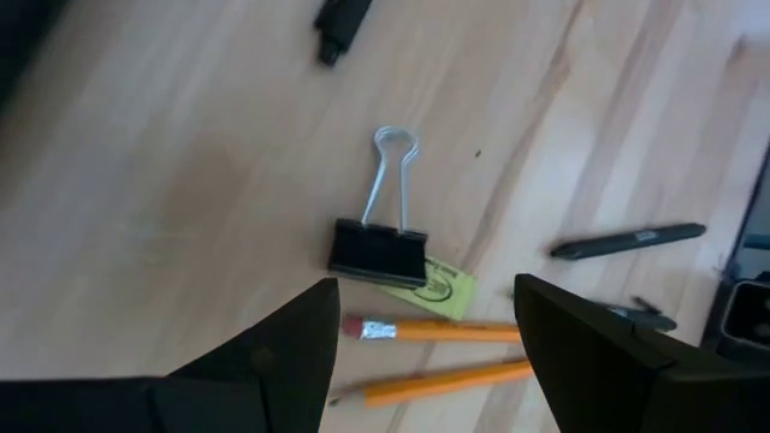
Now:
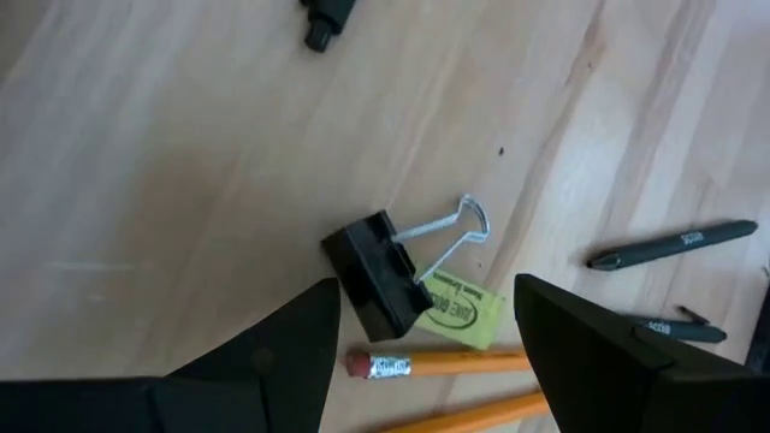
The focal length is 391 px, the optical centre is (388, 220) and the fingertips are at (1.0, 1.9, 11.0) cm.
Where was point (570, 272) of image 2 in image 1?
[537, 260]
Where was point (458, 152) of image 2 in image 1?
[441, 154]
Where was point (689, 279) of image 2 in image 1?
[645, 273]
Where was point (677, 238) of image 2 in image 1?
[633, 236]
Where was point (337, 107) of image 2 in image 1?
[342, 113]
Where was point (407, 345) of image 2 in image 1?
[392, 313]
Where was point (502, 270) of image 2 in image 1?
[476, 255]
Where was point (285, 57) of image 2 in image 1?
[301, 71]
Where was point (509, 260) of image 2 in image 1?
[483, 248]
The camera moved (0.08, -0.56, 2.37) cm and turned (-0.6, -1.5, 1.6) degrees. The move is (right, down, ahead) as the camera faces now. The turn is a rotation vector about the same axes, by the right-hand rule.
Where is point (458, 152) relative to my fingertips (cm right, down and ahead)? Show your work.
Match in image 1: (441, 154)
Lens distortion: small
Corrected for the turn = (441, 154) rotated by (0.6, 1.5, -1.6) degrees = (450, 148)
Parallax in x = 450 − 458 = -8 px, too small to triangulate
Depth by eye ≈ 12.9 cm
Right of the camera = (x − centre x) × depth / focal length = (458 − 388) × 12.9 / 391 = 2.3 cm
Down from the camera = (y − centre y) × depth / focal length = (152 − 220) × 12.9 / 391 = -2.2 cm
From the fingertips = (right, down, depth) − fingertips = (2.3, -2.2, 12.9) − (1.0, 1.9, 11.0) = (1.3, -4.1, 1.9) cm
Between the fingers? no
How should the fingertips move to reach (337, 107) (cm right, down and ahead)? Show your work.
Match in image 1: (342, 113)
Lens distortion: small
Corrected for the turn = (342, 113) rotated by (0.6, 1.5, -1.6) degrees = (349, 110)
Parallax in x = 349 − 337 = 12 px
Pixels from centre = 349 − 388 = -39 px
Depth = (focal length × move right − pixels from centre × move ahead) / parallax = (391 × 0.08 − (-39) × 2.37) / 12 = (31.28 − (-92.43)) / 12 = 123.71 / 12 = 10.3 cm
Right of the camera = (x − centre x) × depth / focal length = (337 − 388) × 10.3 / 391 = -1.3 cm
Down from the camera = (y − centre y) × depth / focal length = (107 − 220) × 10.3 / 391 = -3.0 cm
From the fingertips = (right, down, depth) − fingertips = (-1.3, -3.0, 10.3) − (1.0, 1.9, 11.0) = (-2.3, -4.9, -0.7) cm
Between the fingers? no
